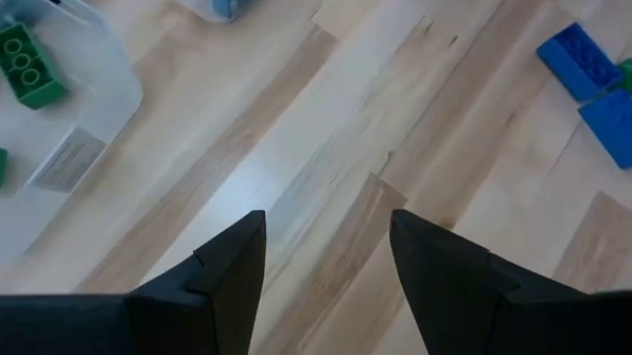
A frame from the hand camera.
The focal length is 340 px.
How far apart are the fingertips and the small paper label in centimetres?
22.1 cm

